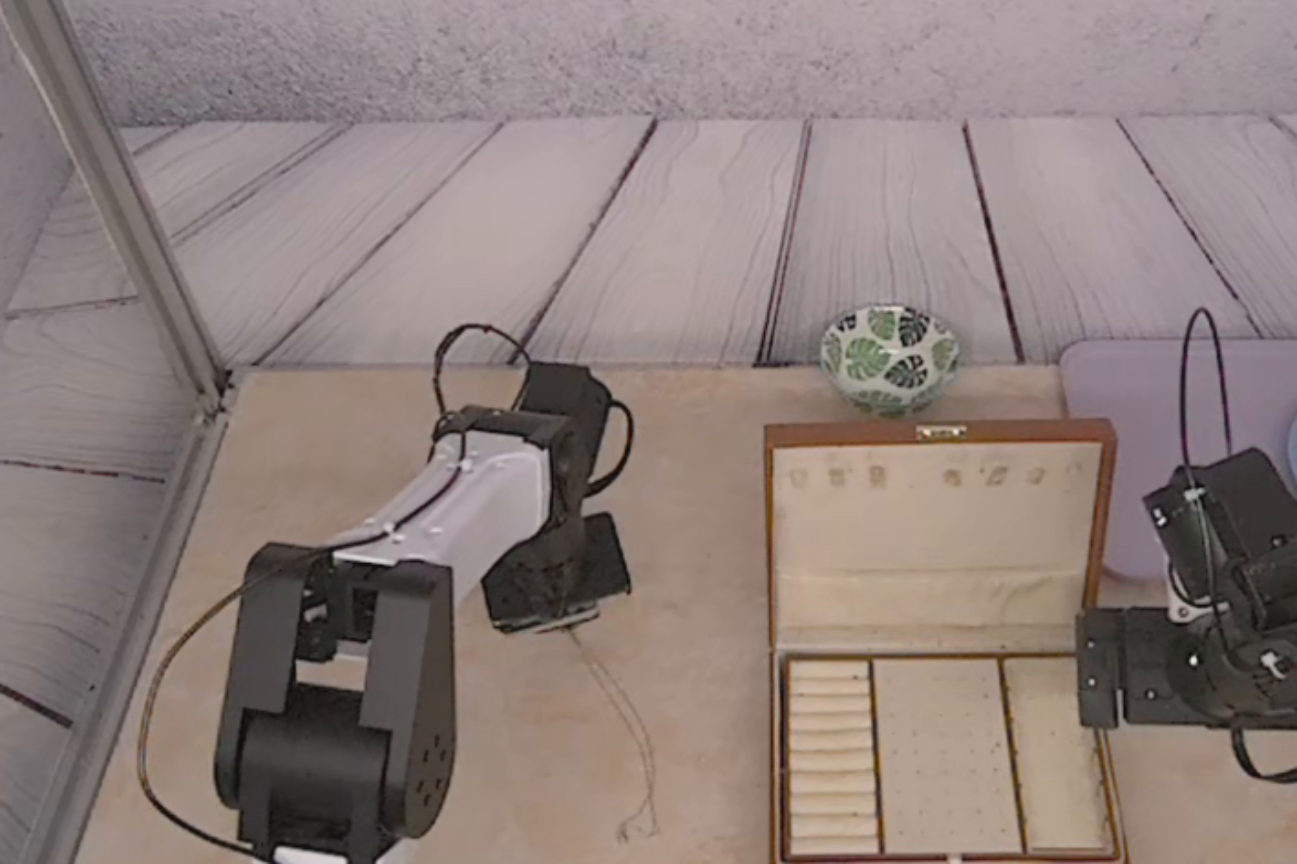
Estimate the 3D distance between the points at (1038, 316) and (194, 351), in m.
0.750
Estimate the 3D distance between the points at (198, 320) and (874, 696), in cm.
70.4
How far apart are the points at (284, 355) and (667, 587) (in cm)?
45.0
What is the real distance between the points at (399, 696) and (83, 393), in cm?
63.2
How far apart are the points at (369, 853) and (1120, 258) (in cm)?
81.3
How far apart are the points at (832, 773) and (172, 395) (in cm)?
72.6
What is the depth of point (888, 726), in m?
0.933
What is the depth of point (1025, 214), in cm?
114.4
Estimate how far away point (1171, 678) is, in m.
0.751
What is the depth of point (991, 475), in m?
0.927
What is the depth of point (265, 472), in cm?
116.4
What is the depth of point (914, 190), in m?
1.128
